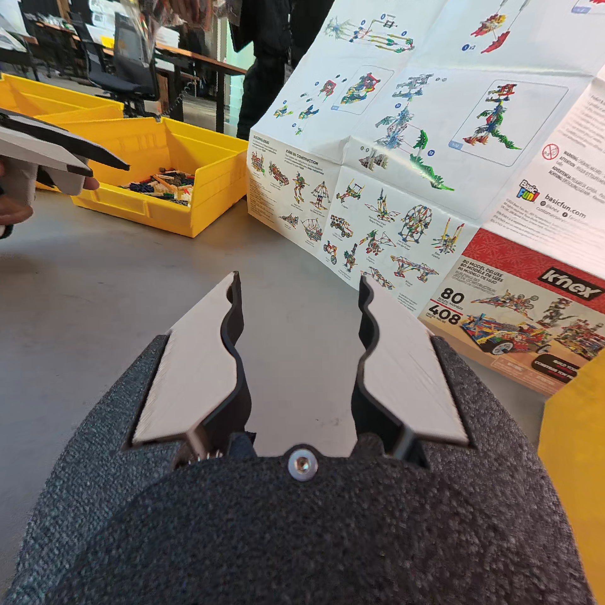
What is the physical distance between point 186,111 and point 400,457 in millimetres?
6081

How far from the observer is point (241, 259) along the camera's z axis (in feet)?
1.238

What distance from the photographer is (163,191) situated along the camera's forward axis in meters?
0.478

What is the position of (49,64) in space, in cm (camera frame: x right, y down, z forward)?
(-460.8, -434.4, 462.6)

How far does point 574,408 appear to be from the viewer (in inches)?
8.79

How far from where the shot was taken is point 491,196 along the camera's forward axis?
246 mm

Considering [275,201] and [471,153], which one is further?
[275,201]

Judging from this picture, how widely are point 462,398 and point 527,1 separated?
16.71 inches

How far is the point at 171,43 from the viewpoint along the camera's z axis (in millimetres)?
3020

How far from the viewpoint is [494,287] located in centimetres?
27.3

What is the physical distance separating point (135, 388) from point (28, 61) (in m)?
2.826

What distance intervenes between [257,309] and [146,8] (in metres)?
0.840

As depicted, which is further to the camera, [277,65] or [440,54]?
[277,65]

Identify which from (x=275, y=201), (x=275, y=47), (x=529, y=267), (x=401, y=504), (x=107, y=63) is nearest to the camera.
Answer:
(x=401, y=504)

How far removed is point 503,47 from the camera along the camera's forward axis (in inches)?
10.27

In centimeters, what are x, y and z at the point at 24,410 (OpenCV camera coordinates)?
(-19.0, 7.4, 17.3)

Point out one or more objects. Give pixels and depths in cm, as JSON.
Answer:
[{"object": "toy-set box", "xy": [523, 320], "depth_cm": 27.3}, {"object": "standing person", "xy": [262, 65], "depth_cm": 104.6}, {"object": "bare table", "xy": [131, 294], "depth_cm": 27.5}]

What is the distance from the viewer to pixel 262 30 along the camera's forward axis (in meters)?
0.914
